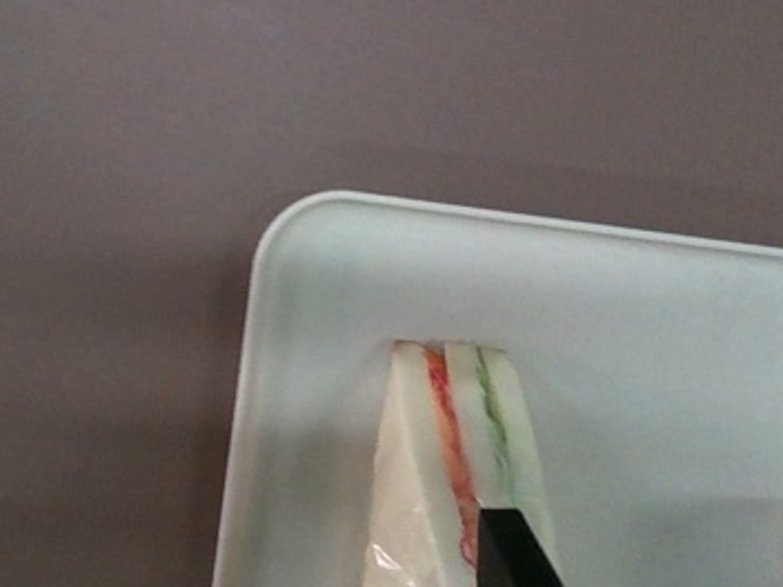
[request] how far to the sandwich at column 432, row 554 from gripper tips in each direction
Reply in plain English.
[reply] Should be 6.3 centimeters to the right, 8.3 centimeters down and 11.2 centimeters forward.
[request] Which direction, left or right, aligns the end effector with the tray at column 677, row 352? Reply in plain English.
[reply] That's right.
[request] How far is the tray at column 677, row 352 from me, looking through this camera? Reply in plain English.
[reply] Around 34.2 centimeters.
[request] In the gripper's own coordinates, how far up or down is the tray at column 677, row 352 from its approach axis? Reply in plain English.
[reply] For the arm to point straight at the tray at column 677, row 352, its up/down shift in the end effector's frame is 3.4 centimeters down.
